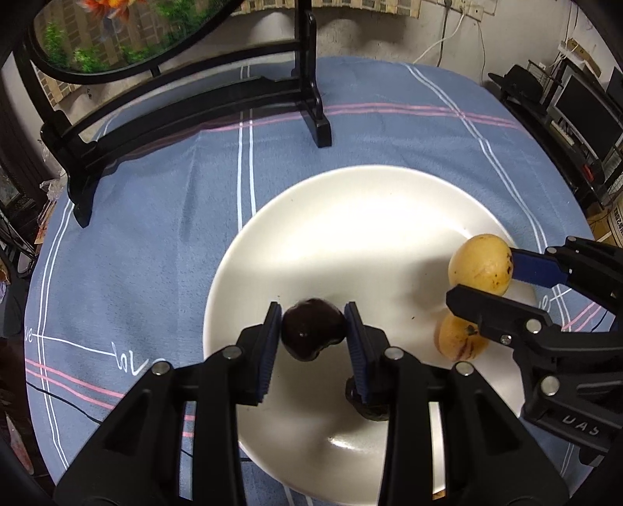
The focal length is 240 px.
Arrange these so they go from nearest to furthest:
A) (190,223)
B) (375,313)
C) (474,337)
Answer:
(474,337), (375,313), (190,223)

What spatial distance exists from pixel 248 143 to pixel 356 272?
0.194 metres

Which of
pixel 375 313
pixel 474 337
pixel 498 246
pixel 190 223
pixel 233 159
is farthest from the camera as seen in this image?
pixel 233 159

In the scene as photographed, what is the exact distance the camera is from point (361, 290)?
0.167 metres

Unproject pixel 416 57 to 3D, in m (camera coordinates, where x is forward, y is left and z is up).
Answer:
(0.691, -0.438, 0.789)

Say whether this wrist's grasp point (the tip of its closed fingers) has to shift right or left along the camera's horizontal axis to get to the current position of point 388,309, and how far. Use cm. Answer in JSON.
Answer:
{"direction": "right", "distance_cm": 5.5}

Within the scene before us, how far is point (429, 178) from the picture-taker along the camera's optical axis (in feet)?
0.592

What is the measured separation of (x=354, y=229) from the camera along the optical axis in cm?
18.4

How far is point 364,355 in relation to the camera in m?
0.079

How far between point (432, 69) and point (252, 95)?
38.8 cm

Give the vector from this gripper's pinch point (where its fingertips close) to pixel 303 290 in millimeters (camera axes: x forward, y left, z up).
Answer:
(35, 5, 4)

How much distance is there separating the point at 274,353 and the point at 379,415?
0.078 meters

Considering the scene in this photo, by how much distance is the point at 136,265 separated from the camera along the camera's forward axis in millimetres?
180

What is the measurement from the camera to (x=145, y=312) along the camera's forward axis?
6.33 inches

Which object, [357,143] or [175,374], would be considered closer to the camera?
[175,374]

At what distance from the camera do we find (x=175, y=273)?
7.02 inches

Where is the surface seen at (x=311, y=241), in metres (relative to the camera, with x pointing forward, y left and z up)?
(0.178, 0.000, 0.004)

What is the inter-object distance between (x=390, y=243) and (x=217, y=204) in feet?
0.520

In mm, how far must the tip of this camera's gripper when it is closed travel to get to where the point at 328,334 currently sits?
27

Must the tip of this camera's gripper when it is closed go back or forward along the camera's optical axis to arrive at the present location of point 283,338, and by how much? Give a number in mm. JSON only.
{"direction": "back", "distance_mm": 23}

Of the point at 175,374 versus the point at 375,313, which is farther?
the point at 375,313

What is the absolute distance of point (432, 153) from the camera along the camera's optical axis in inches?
9.16

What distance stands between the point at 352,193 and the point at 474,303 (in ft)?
0.412

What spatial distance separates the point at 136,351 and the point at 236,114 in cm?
30.5

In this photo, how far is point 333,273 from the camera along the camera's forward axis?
172 mm

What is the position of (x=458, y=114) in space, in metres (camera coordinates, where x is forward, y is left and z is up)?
(0.267, -0.219, 0.197)

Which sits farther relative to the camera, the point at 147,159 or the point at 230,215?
the point at 147,159
